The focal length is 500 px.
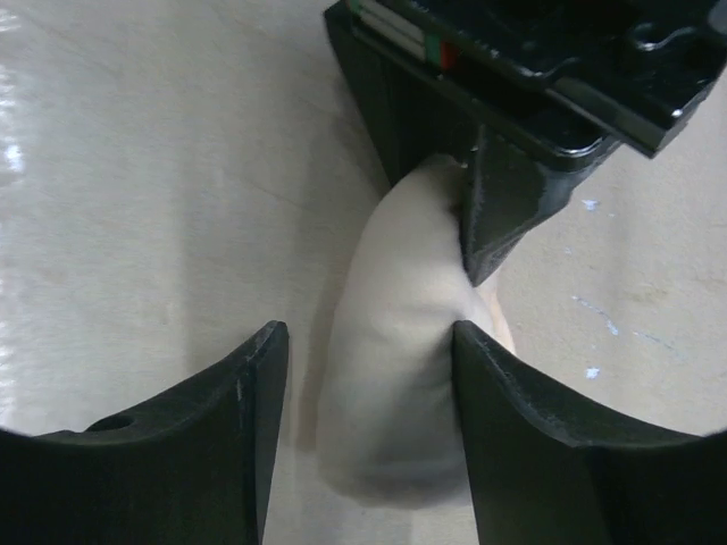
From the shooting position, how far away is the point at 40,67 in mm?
138

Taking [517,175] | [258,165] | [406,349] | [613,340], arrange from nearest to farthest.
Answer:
[517,175] < [406,349] < [258,165] < [613,340]

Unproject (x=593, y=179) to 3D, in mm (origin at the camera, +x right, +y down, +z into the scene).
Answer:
(97, -39, 205)

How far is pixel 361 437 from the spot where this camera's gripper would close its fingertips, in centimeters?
3.1

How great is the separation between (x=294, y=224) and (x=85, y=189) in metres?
0.06

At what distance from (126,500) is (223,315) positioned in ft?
0.34

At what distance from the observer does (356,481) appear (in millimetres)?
140

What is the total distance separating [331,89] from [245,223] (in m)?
0.05

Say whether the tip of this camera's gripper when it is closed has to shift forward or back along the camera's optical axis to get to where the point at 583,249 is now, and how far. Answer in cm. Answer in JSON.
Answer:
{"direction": "forward", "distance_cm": 5.4}

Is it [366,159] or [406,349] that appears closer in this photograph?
[406,349]

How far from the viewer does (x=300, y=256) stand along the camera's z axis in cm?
16.3

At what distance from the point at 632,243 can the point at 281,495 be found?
0.18 m

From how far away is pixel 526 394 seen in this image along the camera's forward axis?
0.09m

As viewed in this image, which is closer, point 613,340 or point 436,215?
point 436,215

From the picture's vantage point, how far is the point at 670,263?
222 mm

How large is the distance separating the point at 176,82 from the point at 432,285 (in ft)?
0.32

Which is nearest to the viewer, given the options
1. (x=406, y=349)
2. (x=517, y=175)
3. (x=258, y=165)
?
(x=517, y=175)

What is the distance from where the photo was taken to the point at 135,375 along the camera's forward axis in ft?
0.48

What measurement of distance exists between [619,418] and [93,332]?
0.446 ft

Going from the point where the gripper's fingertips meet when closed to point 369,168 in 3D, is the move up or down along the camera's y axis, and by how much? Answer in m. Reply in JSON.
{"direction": "up", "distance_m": 0.053}

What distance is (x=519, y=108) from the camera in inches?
3.32

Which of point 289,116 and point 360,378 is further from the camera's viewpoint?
point 289,116

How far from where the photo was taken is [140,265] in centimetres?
14.7

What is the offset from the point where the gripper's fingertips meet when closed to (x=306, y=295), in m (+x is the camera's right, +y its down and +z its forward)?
(-0.021, -0.010, 0.015)

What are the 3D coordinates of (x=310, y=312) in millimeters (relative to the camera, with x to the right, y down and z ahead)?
(-17, 13, 164)

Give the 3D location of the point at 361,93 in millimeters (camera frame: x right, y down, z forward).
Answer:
(0, -44, 122)

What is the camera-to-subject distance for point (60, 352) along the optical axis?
0.460 ft
